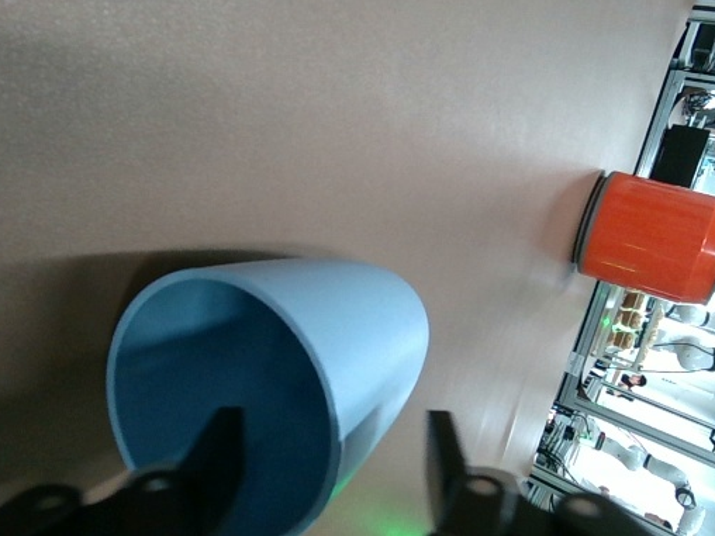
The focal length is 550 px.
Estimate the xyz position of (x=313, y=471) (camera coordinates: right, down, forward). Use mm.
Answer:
(-14, 64, 174)

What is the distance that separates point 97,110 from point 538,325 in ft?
2.52

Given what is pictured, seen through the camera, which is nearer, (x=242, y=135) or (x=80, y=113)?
(x=80, y=113)

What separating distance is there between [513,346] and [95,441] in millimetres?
602

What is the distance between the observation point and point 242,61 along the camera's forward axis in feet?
0.55

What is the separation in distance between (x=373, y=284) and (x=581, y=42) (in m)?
0.45

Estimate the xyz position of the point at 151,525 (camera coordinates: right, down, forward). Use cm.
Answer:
(-3.8, 4.8, 10.4)

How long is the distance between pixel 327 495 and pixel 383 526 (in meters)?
0.35

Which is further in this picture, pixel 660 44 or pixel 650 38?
pixel 660 44

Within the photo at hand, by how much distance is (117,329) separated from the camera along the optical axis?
0.15 metres

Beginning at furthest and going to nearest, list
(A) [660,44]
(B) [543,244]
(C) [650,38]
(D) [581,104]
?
(A) [660,44] → (C) [650,38] → (B) [543,244] → (D) [581,104]

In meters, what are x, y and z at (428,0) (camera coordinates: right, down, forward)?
(0.033, -0.125, 0.249)

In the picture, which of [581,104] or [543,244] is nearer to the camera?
[581,104]

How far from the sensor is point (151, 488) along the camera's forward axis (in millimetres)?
117

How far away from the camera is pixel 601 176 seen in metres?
0.90

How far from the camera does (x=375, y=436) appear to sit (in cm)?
16.6

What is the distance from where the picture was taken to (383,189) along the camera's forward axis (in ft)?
0.89

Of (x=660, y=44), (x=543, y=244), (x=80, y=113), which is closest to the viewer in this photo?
(x=80, y=113)

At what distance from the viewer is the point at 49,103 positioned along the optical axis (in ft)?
0.40

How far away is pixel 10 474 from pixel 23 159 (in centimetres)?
8.4

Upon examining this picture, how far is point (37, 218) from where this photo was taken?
5.08 inches

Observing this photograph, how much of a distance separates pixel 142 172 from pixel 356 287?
7.4 centimetres

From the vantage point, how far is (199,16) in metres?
0.15
